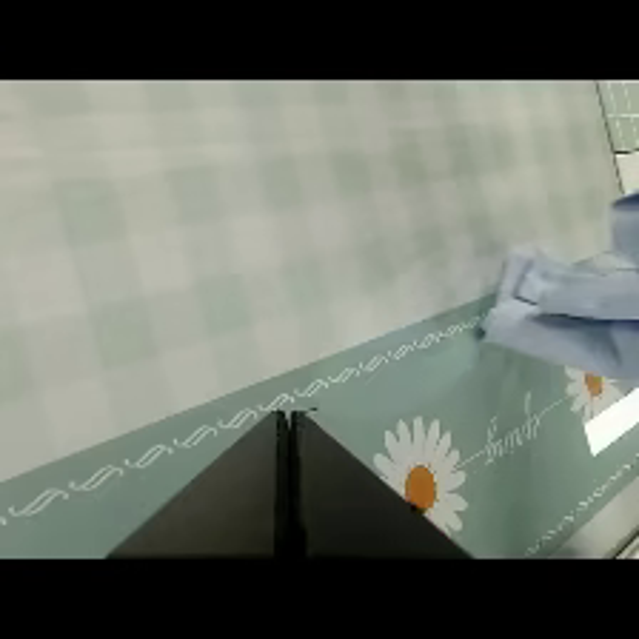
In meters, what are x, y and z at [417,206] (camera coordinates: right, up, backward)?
(0.110, 0.113, -0.624)

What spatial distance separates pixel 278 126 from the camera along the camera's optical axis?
0.533 metres

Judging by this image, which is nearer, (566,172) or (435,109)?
(435,109)

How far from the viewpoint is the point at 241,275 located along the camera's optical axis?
48.9cm

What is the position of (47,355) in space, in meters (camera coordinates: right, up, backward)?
(-0.144, -0.014, -0.395)

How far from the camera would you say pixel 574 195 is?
80.6 cm

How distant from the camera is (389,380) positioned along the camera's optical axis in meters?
0.567

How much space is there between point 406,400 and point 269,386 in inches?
5.60

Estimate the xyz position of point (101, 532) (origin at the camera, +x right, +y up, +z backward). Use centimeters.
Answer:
(-11.4, -11.8, -39.9)

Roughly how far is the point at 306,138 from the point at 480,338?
254 mm

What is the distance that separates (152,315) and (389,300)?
222 millimetres

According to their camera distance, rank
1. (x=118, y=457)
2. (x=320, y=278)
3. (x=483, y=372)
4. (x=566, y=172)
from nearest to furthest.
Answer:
(x=118, y=457), (x=320, y=278), (x=483, y=372), (x=566, y=172)

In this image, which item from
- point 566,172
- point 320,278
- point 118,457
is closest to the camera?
point 118,457

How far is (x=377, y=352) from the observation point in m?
0.565

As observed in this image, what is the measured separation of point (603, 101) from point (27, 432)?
82.7cm

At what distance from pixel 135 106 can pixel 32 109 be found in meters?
0.070

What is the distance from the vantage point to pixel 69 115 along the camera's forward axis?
42.7cm

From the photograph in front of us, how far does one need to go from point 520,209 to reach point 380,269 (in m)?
0.236

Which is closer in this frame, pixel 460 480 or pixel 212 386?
pixel 212 386

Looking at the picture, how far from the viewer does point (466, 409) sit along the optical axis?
0.625 metres

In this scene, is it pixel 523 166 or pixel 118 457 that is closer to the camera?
pixel 118 457

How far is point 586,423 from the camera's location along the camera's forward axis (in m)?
0.752

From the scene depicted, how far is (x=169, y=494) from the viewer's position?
0.430m
